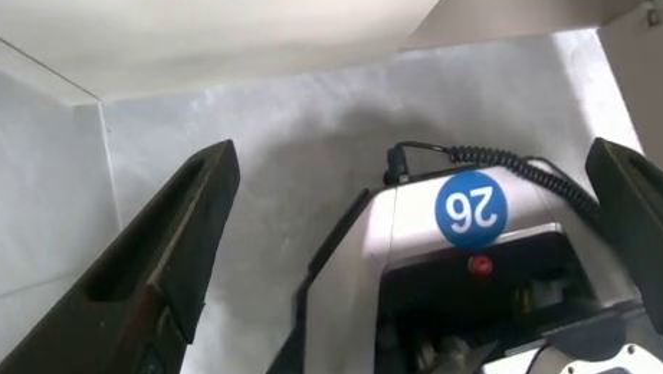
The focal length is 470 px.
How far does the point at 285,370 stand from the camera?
573 mm

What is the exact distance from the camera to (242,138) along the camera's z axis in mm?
763

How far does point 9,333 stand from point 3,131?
192 millimetres

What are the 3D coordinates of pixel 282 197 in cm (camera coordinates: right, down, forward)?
(-7.9, 1.7, 78.2)

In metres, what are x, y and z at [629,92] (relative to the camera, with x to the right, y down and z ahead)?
(0.505, -0.160, 0.742)

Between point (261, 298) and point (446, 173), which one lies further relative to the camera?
point (261, 298)

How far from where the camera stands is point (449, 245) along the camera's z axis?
0.573 m

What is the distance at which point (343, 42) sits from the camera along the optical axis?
516mm

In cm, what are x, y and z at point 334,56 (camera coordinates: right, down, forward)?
(0.4, -15.7, 56.4)

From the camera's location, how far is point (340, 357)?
1.801ft

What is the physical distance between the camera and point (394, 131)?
31.75 inches

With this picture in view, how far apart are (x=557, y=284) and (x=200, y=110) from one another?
0.584 metres

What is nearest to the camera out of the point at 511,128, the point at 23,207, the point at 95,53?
the point at 95,53

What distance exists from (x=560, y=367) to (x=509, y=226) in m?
0.250

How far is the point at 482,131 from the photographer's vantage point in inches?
32.87

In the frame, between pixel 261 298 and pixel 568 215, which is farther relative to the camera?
pixel 261 298

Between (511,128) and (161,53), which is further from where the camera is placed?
(511,128)

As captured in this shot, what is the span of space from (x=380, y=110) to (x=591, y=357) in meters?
0.531

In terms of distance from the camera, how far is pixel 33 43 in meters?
0.390

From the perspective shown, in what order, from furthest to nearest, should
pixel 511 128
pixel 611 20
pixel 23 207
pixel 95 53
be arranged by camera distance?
pixel 511 128, pixel 611 20, pixel 23 207, pixel 95 53

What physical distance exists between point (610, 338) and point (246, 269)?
1.790 ft

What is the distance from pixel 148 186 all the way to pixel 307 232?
254 millimetres

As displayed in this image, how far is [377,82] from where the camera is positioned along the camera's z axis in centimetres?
79.7
